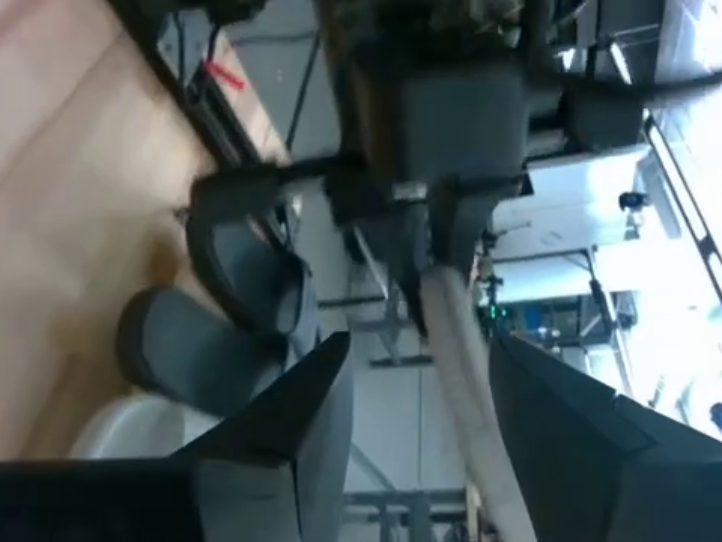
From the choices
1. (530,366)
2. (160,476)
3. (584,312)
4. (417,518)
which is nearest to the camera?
(160,476)

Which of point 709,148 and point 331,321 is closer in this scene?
point 331,321

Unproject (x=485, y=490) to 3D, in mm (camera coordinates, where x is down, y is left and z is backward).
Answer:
(77, -44, -171)

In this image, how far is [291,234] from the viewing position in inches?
29.43

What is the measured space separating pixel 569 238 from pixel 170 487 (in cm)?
528.6

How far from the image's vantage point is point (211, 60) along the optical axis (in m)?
0.573

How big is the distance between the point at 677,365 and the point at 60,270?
533.6 cm

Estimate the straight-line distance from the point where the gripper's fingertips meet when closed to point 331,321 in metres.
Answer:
3.197

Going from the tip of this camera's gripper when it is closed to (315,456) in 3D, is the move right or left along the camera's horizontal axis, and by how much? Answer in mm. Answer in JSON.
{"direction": "left", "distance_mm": 23}

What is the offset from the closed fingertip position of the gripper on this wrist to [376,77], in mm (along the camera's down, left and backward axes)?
(-74, 11, -32)

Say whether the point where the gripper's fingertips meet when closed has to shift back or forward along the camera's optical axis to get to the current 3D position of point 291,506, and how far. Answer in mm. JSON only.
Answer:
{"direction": "back", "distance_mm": 49}

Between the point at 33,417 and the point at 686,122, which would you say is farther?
the point at 686,122

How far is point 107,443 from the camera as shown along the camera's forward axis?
0.324 metres

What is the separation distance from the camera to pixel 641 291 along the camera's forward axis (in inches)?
182.28

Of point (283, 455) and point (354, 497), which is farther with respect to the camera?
point (354, 497)

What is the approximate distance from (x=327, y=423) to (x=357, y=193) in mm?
131

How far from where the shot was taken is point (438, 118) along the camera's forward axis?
0.459ft

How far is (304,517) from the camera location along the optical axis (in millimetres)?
66

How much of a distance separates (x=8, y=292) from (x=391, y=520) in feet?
10.419

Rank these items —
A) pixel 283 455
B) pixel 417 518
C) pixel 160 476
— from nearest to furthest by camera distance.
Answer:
pixel 160 476, pixel 283 455, pixel 417 518

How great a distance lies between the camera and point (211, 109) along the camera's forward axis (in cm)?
59.2

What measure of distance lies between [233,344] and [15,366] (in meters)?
0.172

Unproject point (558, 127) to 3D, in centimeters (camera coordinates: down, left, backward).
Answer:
(-5.7, -7.9, -19.1)

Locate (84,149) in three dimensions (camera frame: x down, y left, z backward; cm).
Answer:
(-10.3, 23.3, -42.4)

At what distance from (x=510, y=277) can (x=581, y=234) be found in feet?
3.024

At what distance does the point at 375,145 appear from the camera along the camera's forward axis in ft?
0.496

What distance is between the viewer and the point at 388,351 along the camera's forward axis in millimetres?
4025
